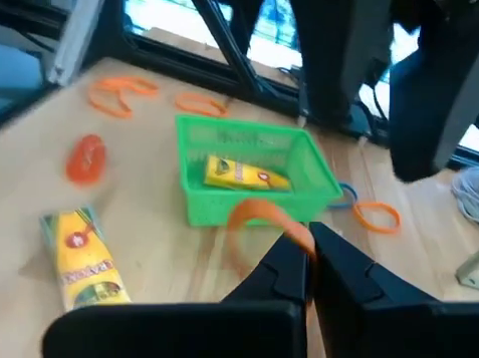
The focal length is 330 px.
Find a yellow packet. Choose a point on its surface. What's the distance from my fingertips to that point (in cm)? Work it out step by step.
Where the fingertips would meet: pixel (313, 231), depth ~ 10.9 cm
Yellow packet: pixel (245, 176), depth ~ 35.4 cm
Ahead = object depth - fingertip depth = 35.4 - 10.9 = 24.5 cm
Right of the fingertips ~ -5.0 cm
Down from the fingertips ~ -1.8 cm
Distance = sqrt(ahead**2 + right**2 + down**2) = sqrt(24.5**2 + (-5.0)**2 + (-1.8)**2) = 25.1 cm
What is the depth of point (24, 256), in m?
0.236
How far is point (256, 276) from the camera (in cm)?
6.7
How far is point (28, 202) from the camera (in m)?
0.269
